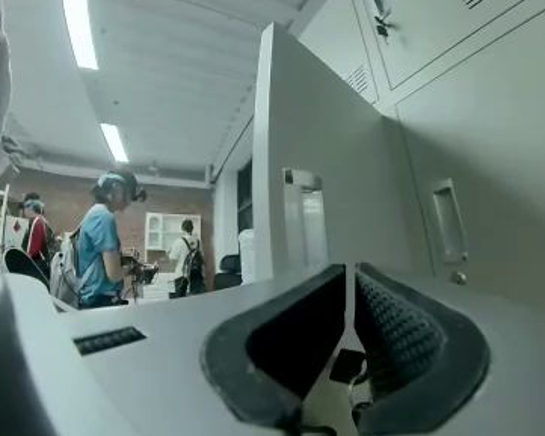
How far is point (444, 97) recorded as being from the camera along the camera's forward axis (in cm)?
20.3

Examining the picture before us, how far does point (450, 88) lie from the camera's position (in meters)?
0.193

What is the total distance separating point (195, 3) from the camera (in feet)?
4.247

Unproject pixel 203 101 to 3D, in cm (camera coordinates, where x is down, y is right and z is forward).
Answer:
(-131.7, -89.8, 258.2)

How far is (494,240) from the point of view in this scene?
174 mm

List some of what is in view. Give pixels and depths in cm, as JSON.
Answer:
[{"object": "closed locker", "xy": [500, 162], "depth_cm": 15.5}]

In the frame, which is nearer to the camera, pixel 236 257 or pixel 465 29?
pixel 465 29

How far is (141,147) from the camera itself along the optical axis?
12.376ft

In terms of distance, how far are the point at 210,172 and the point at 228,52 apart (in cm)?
312.9

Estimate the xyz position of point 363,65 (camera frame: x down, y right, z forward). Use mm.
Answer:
(-285, 157, 341)

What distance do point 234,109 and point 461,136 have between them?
2927 mm

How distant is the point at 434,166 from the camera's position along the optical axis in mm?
235

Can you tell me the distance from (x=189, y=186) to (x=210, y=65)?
3053 millimetres

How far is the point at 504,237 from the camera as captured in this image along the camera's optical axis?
0.163m

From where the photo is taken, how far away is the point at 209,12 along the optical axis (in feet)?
4.518

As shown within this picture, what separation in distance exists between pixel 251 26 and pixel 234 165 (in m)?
2.588

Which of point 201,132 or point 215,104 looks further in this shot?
point 201,132
